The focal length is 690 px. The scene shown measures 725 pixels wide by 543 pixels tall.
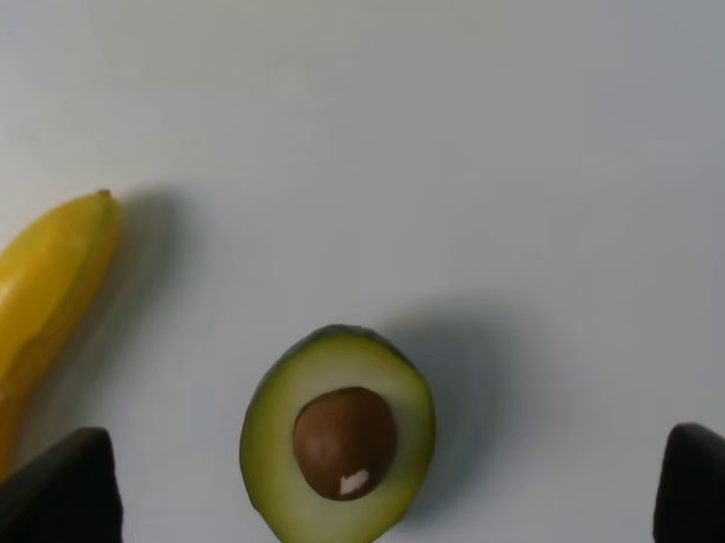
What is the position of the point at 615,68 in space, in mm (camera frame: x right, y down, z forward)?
(83, -67, 231)

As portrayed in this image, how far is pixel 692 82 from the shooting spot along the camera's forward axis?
23.0 cm

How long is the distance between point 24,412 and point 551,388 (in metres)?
0.196

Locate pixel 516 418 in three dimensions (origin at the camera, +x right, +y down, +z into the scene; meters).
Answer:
(0.055, 0.053, 0.250)

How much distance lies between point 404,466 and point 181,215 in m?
0.118

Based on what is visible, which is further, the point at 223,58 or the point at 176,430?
the point at 176,430

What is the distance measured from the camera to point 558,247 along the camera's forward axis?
0.788 feet

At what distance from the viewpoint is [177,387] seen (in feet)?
0.854

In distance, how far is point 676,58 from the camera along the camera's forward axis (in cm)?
22.9

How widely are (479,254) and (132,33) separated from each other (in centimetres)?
14.3

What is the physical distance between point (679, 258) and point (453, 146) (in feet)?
0.278

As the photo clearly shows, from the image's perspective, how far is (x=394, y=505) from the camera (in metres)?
0.212

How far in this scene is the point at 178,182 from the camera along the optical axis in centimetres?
24.9

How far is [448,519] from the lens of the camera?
0.258 meters

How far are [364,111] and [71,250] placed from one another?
0.353ft

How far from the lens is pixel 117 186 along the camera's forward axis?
251mm

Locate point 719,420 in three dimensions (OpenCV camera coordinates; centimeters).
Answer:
(12.4, 5.2, 24.3)

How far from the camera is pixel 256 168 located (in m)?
0.246

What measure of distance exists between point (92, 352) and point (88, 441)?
162 millimetres

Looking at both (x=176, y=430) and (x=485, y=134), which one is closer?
(x=485, y=134)
